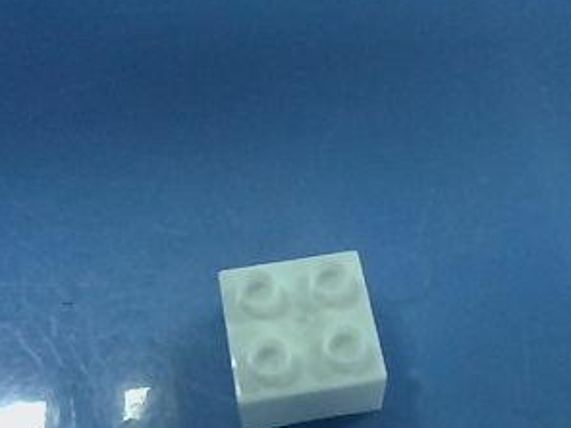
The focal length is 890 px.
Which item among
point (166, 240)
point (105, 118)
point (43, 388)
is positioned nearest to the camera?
point (43, 388)

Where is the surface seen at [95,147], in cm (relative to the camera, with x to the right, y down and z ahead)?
(-5.0, -1.8, 24.4)

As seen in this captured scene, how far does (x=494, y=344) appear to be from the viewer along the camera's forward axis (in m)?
0.21

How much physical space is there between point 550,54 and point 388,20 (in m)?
0.05

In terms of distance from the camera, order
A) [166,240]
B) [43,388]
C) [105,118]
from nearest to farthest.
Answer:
[43,388]
[166,240]
[105,118]

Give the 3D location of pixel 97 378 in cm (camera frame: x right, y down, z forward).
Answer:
(-4.3, 3.8, 20.9)

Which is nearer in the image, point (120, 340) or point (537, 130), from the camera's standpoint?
point (120, 340)

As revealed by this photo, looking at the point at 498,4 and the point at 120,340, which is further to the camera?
the point at 498,4

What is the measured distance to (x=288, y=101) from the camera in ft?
0.82

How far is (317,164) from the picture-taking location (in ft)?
0.79

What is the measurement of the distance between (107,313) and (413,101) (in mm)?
102

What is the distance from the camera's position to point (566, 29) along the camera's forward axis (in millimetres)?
263

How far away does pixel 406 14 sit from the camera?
0.877 feet

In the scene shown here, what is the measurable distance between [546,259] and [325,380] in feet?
0.24

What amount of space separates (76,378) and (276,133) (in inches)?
3.29

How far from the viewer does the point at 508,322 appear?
0.21 meters

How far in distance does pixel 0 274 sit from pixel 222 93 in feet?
0.25

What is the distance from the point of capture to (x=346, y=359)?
0.19m

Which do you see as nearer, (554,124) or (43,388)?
(43,388)

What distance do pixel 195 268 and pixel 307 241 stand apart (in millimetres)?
29

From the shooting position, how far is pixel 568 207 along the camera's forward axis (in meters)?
0.23

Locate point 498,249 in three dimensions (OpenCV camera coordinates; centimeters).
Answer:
(5.4, 0.9, 22.4)

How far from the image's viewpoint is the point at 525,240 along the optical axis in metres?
0.23
